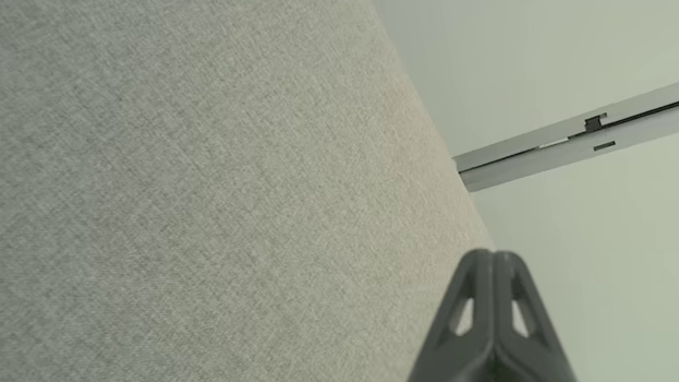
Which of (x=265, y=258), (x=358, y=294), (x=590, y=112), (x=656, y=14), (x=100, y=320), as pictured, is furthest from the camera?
(x=590, y=112)

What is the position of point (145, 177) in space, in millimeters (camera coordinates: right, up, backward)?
(-68, 4, -214)

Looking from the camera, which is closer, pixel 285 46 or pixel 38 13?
pixel 38 13

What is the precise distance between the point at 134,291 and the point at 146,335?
15mm

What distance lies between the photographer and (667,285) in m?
0.860

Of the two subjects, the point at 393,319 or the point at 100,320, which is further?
the point at 393,319

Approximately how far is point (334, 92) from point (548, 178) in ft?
2.033

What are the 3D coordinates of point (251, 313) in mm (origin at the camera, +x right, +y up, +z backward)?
(-35, -51, -233)

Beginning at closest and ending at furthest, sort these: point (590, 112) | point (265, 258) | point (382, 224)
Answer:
point (265, 258) → point (382, 224) → point (590, 112)

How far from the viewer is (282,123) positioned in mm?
286

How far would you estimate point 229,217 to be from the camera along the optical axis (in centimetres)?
23.9

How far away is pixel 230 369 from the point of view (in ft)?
0.713

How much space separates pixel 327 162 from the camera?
30.6cm

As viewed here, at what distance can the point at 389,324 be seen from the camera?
1.008 feet

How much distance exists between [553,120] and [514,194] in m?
0.149

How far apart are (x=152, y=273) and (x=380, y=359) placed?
137 millimetres

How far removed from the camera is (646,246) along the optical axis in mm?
840

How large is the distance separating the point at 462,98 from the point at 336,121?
1.807 ft

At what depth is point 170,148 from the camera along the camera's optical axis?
227mm

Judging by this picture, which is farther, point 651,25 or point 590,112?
point 590,112

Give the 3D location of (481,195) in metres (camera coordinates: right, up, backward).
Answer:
(0.247, -0.005, -0.908)

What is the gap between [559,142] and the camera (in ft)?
2.676

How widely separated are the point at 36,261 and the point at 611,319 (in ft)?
3.284
